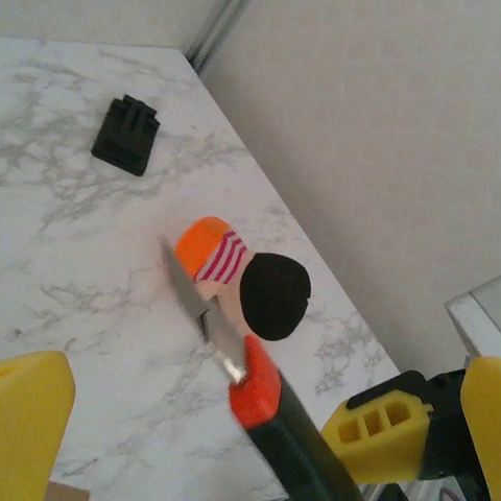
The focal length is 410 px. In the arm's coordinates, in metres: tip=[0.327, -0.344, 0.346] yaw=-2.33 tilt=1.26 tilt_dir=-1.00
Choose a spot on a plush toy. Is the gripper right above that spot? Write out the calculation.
Plush toy: at (261, 289)
Going straight down, the gripper lands: below the image
Offset right in the image ≈ 0.169 m
Offset up in the image ≈ 0.214 m
Image right, in the arm's axes = (cos(yaw), sin(yaw)) = (cos(-2.33), sin(-2.33)) = (-0.688, -0.725)
Image up, in the arm's axes = (-sin(yaw), cos(yaw)) = (0.725, -0.688)
Move = offset right × image right + offset up × image up = 0.169 × (-0.688, -0.725) + 0.214 × (0.725, -0.688) = (0.039, -0.270) m
Target = tip + move = (0.327, -0.344) + (0.039, -0.270) = (0.366, -0.614) m
Distance to move = √(0.039² + (-0.270)²) = 0.273 m
Lined up (within 0.02 m)? 0.273 ≥ 0.02, so no
